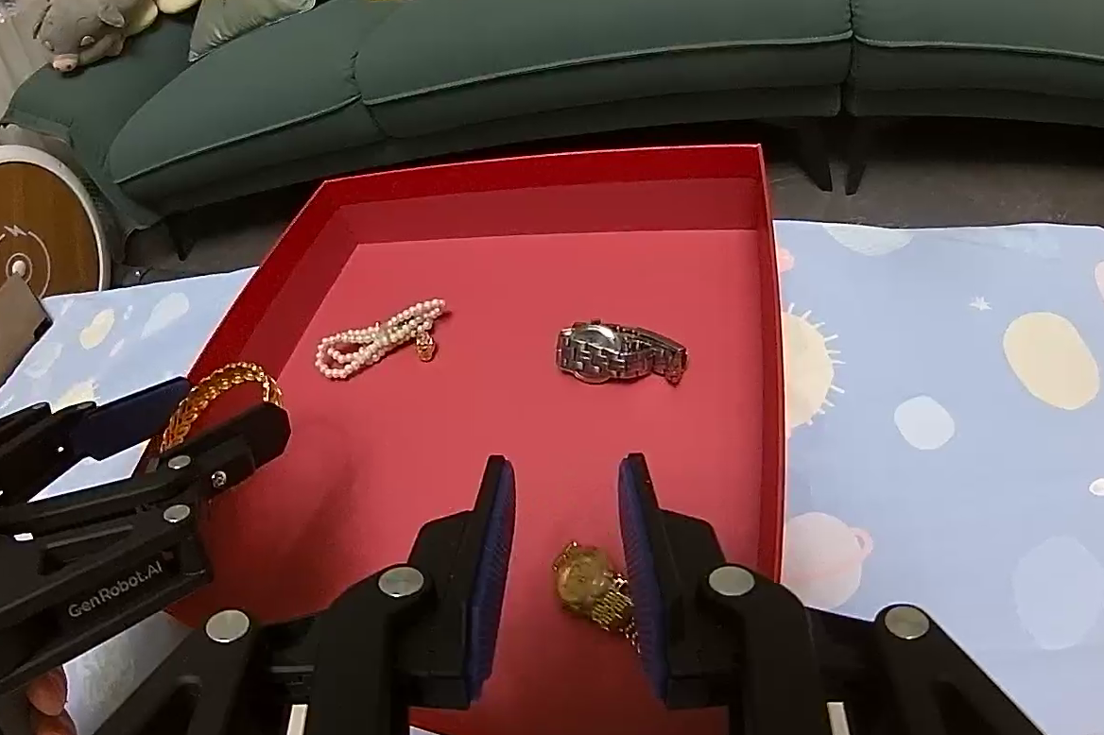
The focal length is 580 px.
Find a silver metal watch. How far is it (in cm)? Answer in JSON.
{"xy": [596, 351], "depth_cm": 22.8}
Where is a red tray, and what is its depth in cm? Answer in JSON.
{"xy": [659, 241], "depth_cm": 28.2}
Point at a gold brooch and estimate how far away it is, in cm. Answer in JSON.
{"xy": [591, 590], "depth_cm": 16.4}
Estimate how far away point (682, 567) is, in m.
0.09
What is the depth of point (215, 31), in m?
1.06
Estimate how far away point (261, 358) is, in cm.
26.5
